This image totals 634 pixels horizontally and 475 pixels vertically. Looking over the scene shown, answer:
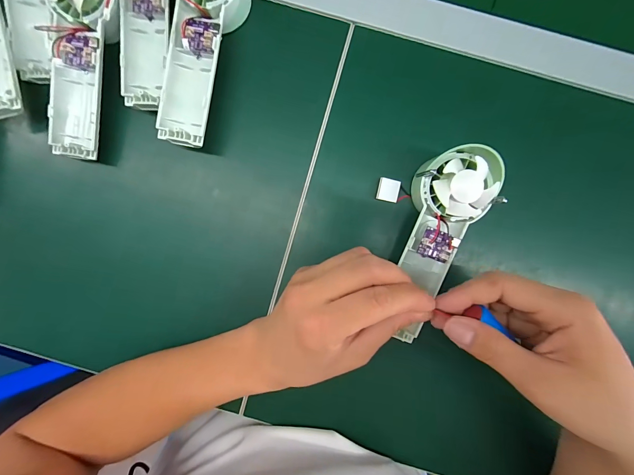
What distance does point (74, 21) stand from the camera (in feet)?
0.90

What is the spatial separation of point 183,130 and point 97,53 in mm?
104

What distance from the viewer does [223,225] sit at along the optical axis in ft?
0.97

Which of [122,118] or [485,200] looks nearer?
[485,200]

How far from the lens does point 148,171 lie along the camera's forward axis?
301mm

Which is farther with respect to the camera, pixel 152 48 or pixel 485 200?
pixel 152 48

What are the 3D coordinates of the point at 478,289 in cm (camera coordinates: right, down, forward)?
(10.4, 3.3, 19.3)

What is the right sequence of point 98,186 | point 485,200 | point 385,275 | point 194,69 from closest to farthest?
point 385,275
point 485,200
point 194,69
point 98,186

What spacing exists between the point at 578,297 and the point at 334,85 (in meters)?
0.25

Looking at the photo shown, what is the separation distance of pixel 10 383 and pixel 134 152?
0.77 meters

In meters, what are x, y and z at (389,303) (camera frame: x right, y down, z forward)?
(0.043, 0.039, 0.177)

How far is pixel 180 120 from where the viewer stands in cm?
27.4

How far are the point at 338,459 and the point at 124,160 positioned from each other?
34.4 cm

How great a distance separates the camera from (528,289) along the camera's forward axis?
0.18 metres

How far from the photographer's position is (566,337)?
170mm

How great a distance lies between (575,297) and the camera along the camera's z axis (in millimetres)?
172

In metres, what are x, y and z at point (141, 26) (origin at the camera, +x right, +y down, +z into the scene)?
(-0.157, -0.190, 0.275)

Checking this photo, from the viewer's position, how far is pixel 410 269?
0.892ft

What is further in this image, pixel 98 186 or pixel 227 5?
pixel 98 186

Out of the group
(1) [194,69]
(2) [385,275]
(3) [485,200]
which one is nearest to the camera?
(2) [385,275]

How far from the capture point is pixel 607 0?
768mm

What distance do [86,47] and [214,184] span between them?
0.15 m

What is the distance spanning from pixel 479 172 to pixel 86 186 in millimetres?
367
